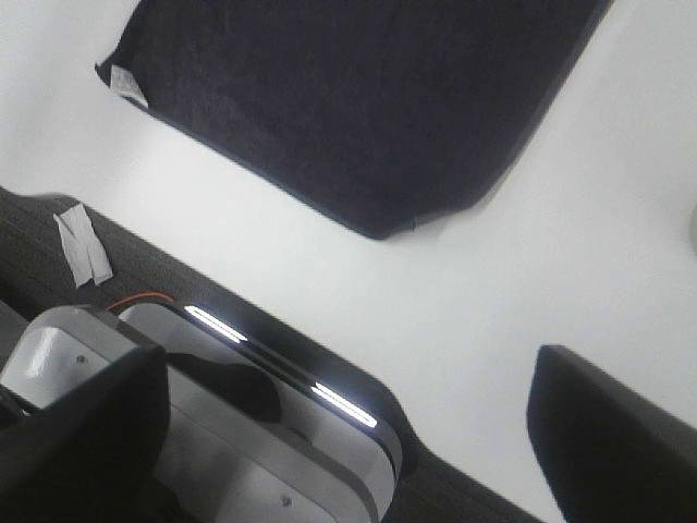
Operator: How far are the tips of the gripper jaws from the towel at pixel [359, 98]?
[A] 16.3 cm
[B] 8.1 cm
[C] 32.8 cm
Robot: [C] 32.8 cm
